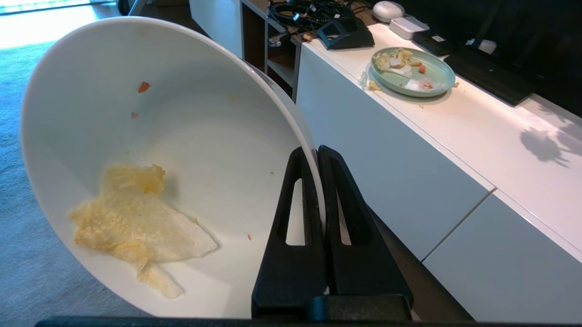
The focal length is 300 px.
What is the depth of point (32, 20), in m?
1.619
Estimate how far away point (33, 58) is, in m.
1.381
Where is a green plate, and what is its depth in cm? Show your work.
Location: (413, 72)
Opposite edges: (371, 57), (450, 87)
Size in pixels = √((450 - 371)² + (87 - 57)²) = 85 px
Physical size ≈ 19.7 cm
Distance = focal length · physical size / size in pixels = 300 · 19.7 / 85 = 69.5 cm
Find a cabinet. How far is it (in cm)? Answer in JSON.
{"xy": [400, 150], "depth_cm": 64.3}
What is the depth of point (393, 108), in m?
0.635
